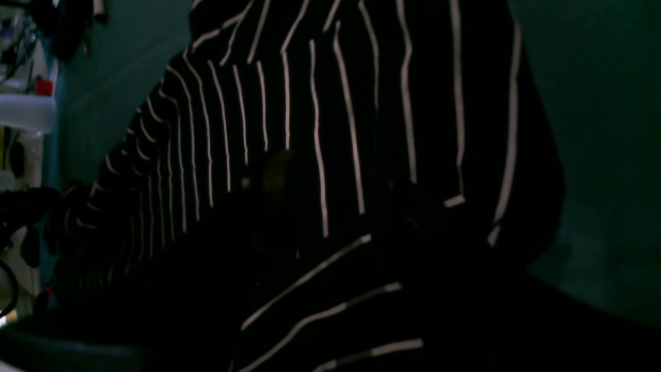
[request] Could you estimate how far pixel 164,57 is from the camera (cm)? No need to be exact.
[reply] 33
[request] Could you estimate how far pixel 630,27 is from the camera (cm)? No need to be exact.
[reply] 12
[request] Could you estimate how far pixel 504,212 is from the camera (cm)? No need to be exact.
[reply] 14
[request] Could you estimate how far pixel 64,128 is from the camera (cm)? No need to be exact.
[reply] 53
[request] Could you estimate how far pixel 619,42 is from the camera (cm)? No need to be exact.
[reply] 12
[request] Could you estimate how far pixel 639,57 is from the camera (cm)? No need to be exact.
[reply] 12
